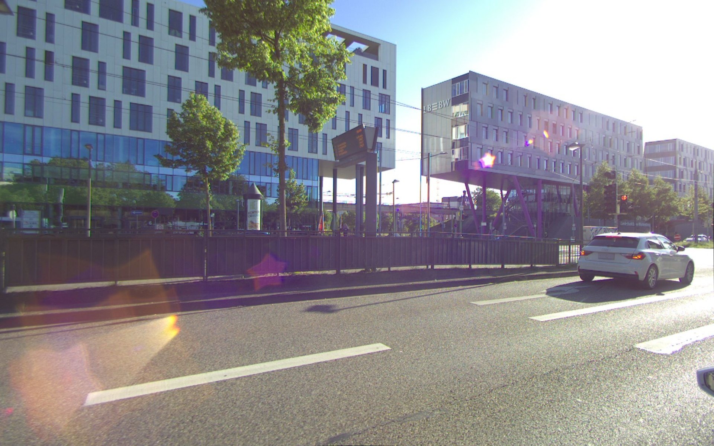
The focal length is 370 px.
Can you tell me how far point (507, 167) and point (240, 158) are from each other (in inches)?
2361

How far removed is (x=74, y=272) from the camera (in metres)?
5.95

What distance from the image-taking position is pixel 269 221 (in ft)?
148

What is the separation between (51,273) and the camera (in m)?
5.81

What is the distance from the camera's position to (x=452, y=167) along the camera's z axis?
64.7 meters

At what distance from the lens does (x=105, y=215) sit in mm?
36547

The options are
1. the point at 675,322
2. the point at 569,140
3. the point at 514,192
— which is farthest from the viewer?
the point at 514,192

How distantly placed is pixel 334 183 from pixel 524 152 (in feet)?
127

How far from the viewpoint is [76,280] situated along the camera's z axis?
6.25 meters

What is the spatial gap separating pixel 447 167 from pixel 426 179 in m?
58.0

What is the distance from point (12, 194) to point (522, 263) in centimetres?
4236

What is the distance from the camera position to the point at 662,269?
32.8 feet

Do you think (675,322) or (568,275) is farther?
(568,275)

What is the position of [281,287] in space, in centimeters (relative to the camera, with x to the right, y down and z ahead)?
(-158, 120, 739)

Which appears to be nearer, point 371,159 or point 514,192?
point 371,159

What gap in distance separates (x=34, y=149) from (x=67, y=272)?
38.4 metres

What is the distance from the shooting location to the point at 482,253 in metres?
10.9

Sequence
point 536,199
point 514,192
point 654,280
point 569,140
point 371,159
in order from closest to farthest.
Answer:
point 371,159 < point 654,280 < point 569,140 < point 536,199 < point 514,192

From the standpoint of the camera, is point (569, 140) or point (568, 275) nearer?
point (568, 275)

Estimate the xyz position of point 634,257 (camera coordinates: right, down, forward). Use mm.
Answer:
(6929, 761, 9238)

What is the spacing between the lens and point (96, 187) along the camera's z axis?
36.1 m

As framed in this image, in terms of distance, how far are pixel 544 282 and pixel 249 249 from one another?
7631 millimetres

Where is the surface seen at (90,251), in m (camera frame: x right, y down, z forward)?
(-4.45, 0.41, 6.05)
